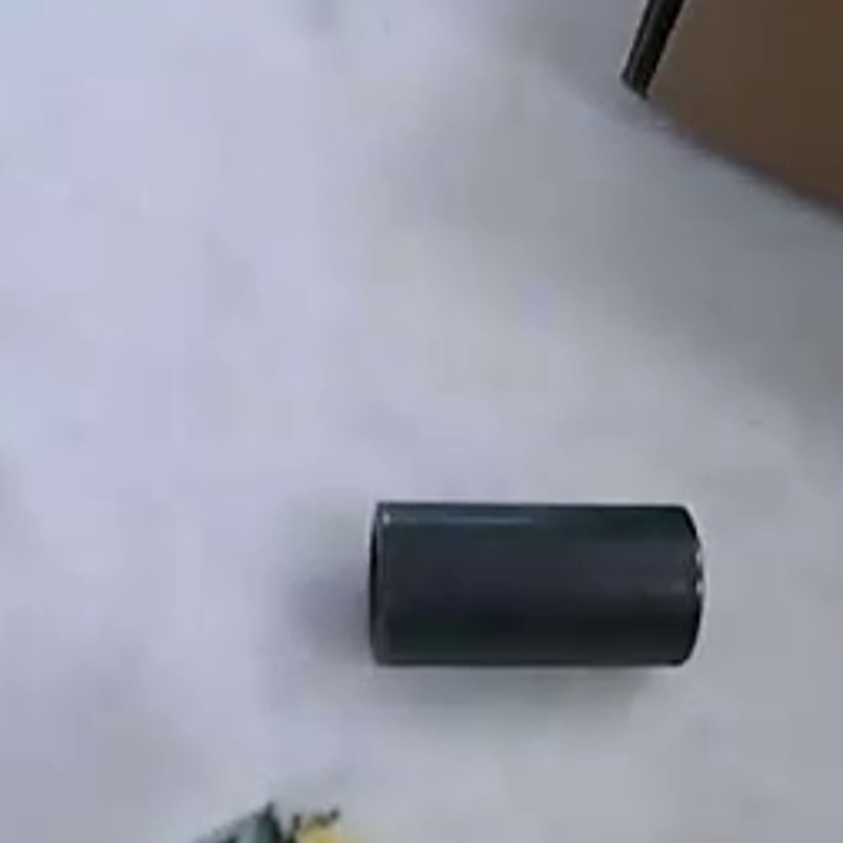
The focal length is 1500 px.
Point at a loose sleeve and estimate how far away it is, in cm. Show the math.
Position in the image: (534, 584)
Opposite edges: (368, 584), (701, 588)
Apparent size = sqrt((701 - 368)**2 + (588 - 584)**2) = 333 px
Physical size ~ 3.5 cm
Distance from the camera = focal length * physical size / apparent size = 1500 * 3.5 / 333 = 15.8 cm
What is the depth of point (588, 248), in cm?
19.1
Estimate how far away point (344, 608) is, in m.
0.169
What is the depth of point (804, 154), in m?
0.191
